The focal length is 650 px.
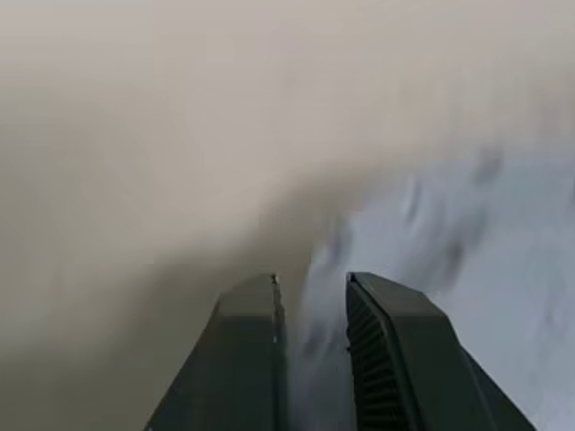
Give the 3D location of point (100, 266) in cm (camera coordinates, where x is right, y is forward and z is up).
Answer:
(-3.2, 10.8, -0.9)

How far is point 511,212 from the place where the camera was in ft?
0.371

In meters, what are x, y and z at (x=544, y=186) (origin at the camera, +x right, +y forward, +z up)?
(0.046, 0.119, 0.005)

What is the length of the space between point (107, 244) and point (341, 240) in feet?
0.131

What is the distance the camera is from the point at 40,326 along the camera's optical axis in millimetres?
99

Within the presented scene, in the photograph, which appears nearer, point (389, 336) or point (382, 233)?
point (389, 336)

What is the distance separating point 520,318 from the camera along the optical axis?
106mm

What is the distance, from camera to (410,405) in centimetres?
6.5

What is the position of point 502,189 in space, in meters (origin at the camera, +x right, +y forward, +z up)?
(0.038, 0.116, 0.005)

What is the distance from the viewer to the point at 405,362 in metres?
0.069

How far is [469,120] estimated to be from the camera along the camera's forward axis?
155mm

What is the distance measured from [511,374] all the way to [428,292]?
1.8 cm

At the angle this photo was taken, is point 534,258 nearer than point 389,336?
No

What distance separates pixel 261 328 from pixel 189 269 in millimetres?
41

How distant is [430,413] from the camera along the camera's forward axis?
0.063m

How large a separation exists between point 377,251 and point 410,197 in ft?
0.040

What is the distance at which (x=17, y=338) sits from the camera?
0.097 m

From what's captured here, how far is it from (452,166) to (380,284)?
42 mm

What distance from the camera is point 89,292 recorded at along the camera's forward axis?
105 mm

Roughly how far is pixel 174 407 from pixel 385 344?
0.079ft
